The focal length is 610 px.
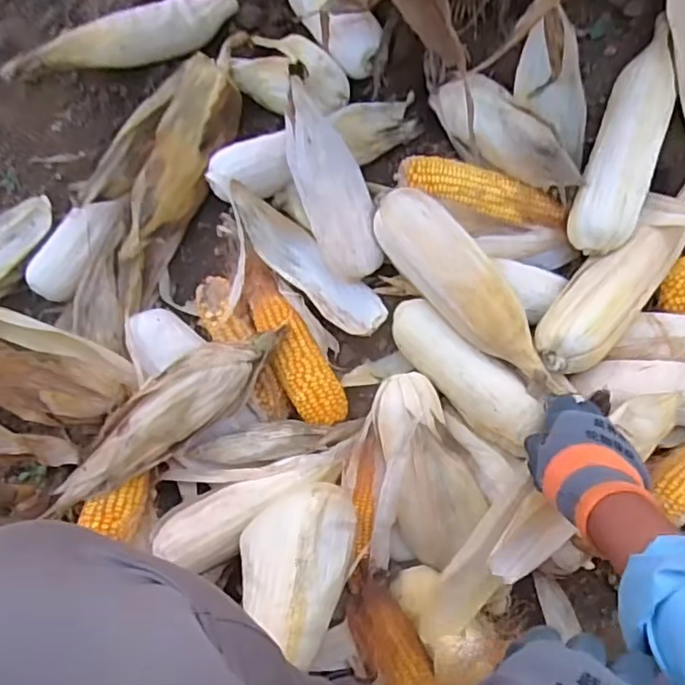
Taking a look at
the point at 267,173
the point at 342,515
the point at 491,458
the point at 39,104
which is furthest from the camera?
the point at 39,104

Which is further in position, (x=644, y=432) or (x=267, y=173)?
(x=267, y=173)

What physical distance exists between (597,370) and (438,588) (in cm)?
26.5

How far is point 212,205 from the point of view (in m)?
0.68

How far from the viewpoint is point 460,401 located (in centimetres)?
58.4

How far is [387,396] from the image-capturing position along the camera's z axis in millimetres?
581

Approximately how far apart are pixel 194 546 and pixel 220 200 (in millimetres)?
361

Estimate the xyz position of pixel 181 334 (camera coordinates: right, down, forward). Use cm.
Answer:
(-17.5, -0.8, 66.8)

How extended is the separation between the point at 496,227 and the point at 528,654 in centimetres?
42.5

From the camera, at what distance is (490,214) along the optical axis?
0.61 meters

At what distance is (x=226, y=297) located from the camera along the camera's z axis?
0.65m

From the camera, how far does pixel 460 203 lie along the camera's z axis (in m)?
0.61

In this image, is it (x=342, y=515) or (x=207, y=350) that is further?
(x=207, y=350)

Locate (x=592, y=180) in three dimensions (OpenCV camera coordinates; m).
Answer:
(0.233, -0.150, 0.573)

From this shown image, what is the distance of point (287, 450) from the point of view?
0.61 metres

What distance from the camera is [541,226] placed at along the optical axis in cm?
60.7

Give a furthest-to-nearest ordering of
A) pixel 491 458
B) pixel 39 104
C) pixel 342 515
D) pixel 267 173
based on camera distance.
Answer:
pixel 39 104
pixel 267 173
pixel 491 458
pixel 342 515

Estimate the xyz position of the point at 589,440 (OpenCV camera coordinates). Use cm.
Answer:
(18.6, 7.4, 44.9)

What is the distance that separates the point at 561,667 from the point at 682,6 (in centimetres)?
56.7

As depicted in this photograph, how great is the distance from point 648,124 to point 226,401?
1.561 ft

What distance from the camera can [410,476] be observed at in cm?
56.0

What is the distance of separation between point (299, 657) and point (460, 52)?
49.7 cm

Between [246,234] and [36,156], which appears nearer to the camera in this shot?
[246,234]
